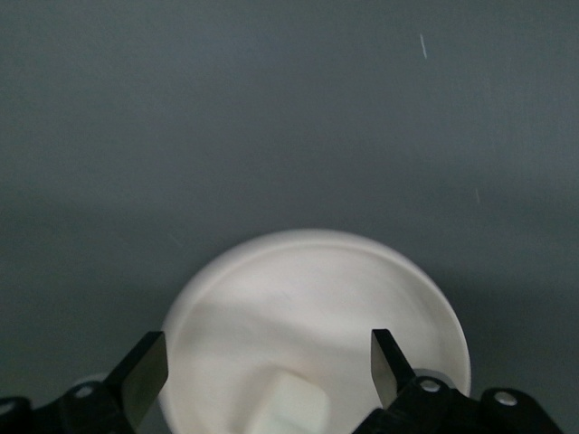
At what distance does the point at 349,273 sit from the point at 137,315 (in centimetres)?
15.5

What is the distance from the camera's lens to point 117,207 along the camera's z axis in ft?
0.78

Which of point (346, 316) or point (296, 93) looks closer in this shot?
point (296, 93)

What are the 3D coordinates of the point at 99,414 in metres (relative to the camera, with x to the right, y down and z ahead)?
(-0.053, 0.053, 0.095)

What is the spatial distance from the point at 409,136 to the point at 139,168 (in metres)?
0.18

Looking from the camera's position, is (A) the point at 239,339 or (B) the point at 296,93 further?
(A) the point at 239,339

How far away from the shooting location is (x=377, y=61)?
21.8cm

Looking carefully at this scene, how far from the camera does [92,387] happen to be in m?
0.11

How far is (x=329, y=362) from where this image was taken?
25.1 cm

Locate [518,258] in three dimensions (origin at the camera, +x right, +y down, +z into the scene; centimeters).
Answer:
(15.4, 2.5, 23.6)

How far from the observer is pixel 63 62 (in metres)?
0.22

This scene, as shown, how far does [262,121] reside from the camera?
0.23m

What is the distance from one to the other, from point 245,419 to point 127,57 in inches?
10.31

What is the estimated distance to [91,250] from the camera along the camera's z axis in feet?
0.80

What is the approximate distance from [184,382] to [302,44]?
0.779 ft

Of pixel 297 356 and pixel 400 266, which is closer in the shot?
pixel 400 266

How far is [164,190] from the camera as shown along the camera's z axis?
23.6cm

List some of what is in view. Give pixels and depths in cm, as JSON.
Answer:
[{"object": "bun", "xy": [288, 409], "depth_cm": 25.5}, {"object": "plate", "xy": [316, 298], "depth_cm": 24.3}]
